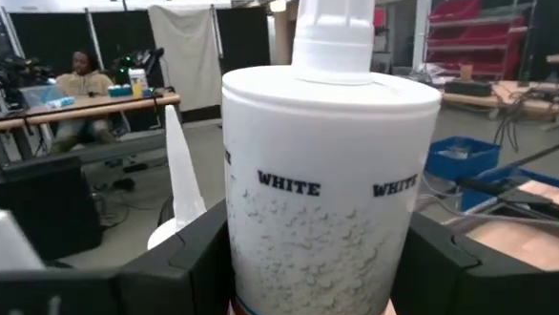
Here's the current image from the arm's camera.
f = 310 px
Input: How far is the surface at <139, 25> from me, looking through this camera?
Output: About 419 cm.
Input: camera to the surface at <357, 231> distance pls
Output: The camera is 6 cm from the surface at <357, 231>.
Input: distance camera the surface at <214, 147>
Output: Its depth is about 381 cm.
Input: The surface at <385, 62> is how far from the camera?
Output: Roughly 246 cm from the viewpoint.
Input: What depth does the camera see the surface at <126, 2> at?
Output: 411 cm from the camera.
